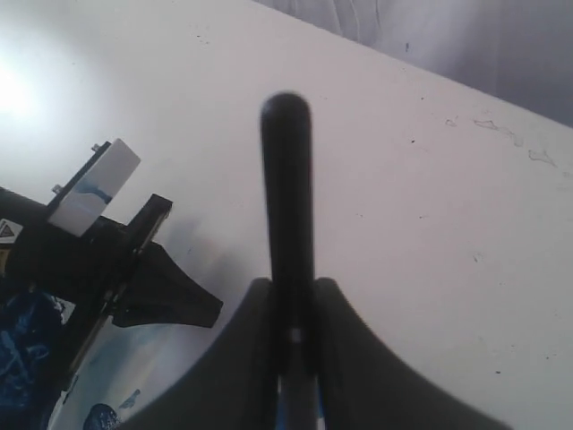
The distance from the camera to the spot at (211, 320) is 34.2 cm.
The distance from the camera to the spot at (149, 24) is 60.0 cm.
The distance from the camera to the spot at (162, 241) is 41.2 cm.
